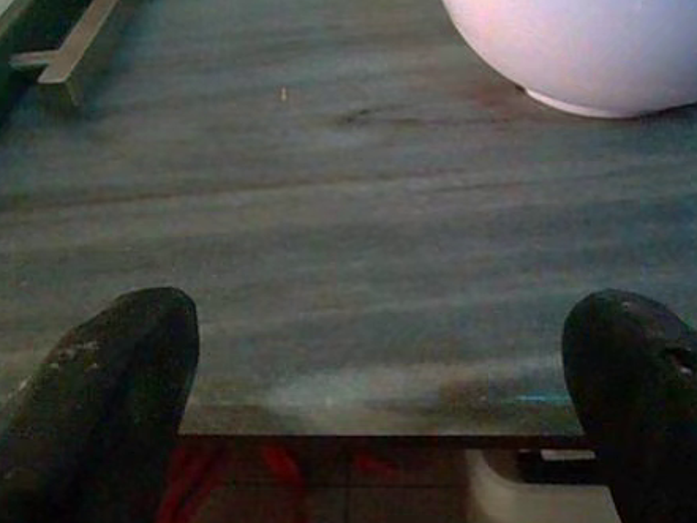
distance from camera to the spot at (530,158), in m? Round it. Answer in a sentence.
The depth of the spot at (530,158) is 0.21 meters.

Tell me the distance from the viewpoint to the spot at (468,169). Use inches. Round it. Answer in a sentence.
From the viewpoint of this photo, the spot at (468,169) is 8 inches away.

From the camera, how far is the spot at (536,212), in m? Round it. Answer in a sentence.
Along the camera's viewing axis, the spot at (536,212) is 0.19 meters out.

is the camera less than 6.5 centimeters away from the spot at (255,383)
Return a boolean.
false

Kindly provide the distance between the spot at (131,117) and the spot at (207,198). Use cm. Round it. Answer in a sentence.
The direct distance between the spot at (131,117) and the spot at (207,198) works out to 6 centimeters.

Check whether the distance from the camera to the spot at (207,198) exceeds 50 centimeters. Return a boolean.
false

